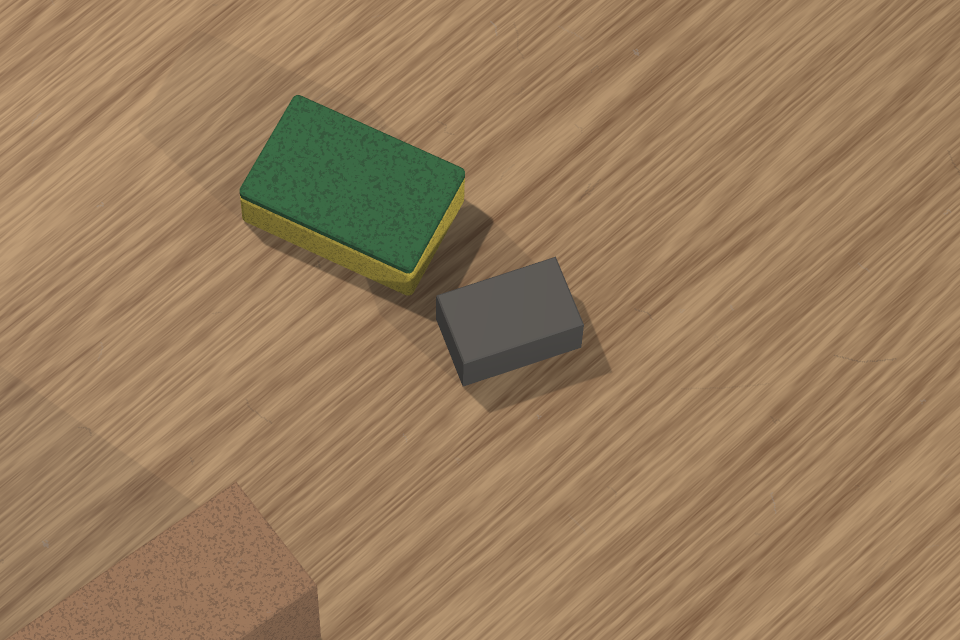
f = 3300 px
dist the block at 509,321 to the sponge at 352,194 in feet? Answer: 0.3
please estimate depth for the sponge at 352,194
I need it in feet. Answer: 5.0
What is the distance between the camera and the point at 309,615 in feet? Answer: 4.7
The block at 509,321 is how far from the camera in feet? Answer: 4.9
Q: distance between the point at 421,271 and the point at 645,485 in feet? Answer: 0.5
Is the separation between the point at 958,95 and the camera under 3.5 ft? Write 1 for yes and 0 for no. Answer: 0
